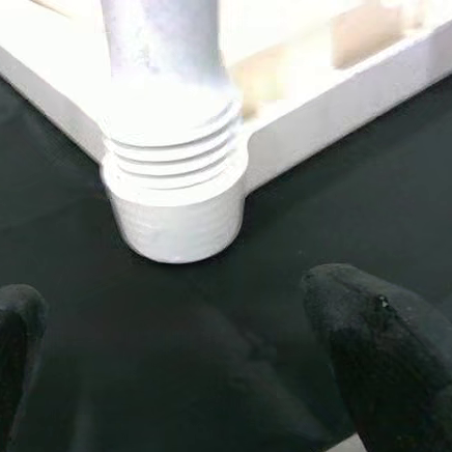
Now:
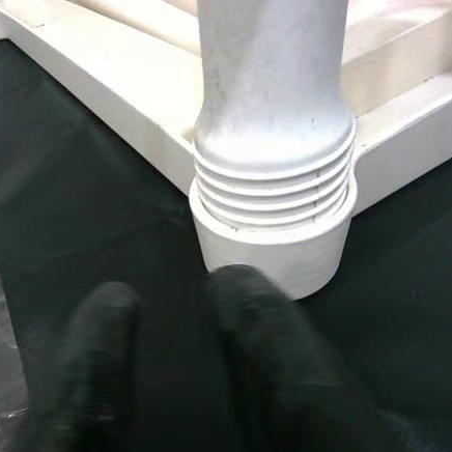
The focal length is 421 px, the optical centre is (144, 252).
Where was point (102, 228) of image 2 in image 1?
[31, 204]
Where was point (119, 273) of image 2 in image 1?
[46, 243]
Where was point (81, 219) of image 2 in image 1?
[11, 197]
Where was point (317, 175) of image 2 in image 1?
[201, 139]
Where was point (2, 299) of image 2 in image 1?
out of view
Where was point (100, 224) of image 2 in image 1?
[29, 201]
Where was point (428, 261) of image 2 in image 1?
[314, 226]
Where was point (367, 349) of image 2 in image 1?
[260, 298]
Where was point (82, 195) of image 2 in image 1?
[13, 175]
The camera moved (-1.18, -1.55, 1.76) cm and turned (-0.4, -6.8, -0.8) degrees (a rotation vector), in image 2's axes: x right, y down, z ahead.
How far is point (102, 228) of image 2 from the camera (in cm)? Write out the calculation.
In image 1: (31, 204)
Lens distortion: small
With the camera's turn undone = (31, 204) rotated by (0.4, 6.8, 0.8) degrees = (84, 201)
Disparity in y = 201 - 228 = -27 px
Pixels from centre = 201 - 252 = -51 px
Depth = (focal length * move down - pixels from centre * move ahead) / disparity = (421 * (-1.55) - (-51) * 1.76) / (-27) = (-652.55 - (-89.76)) / (-27) = -562.79 / (-27) = 20.8 cm
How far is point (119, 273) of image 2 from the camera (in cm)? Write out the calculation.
In image 1: (46, 243)
Lens distortion: small
With the camera's turn undone = (46, 243) rotated by (0.4, 6.8, 0.8) degrees = (98, 239)
Disparity in y = 239 - 273 = -34 px
Pixels from centre = 239 - 252 = -13 px
Depth = (focal length * move down - pixels from centre * move ahead) / disparity = (421 * (-1.55) - (-13) * 1.76) / (-34) = (-652.55 - (-22.88)) / (-34) = -629.67 / (-34) = 18.5 cm
